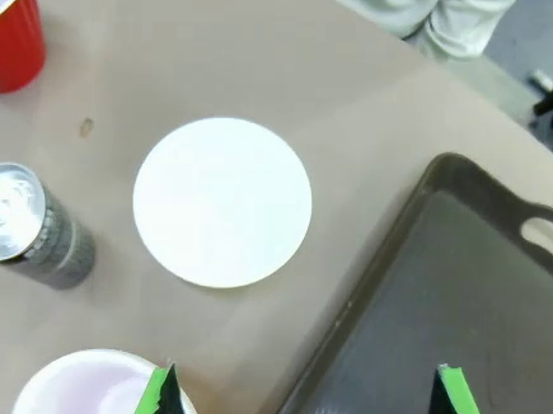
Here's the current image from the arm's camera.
Let me check the distance from point (368,183) to point (538,222). I need it in mm. No need to be exact. Tell me briefly.
Estimated: 163 mm.
Compute the norm of the vector from point (137,14) to point (510,292). I need it in mm. No need to be exact. Tell me briefly.
Estimated: 399 mm.
How far off is point (403,300) from whoever took this picture, in mm? No need to be exact. Tell me briefly.
Depth: 328 mm.
I want to know how far point (137,14) is from the camera. I need it in mm. No need to be exact. Tell me briefly.
I'd estimate 377 mm.
What's the distance from my viewpoint to point (510,292), in mm? No need to be exact. Tell me briefly.
About 341 mm.
What depth would a depth sensor at the camera report for point (368,183), in mm? No need to be exact. Tell me briefly.
Close to 355 mm.
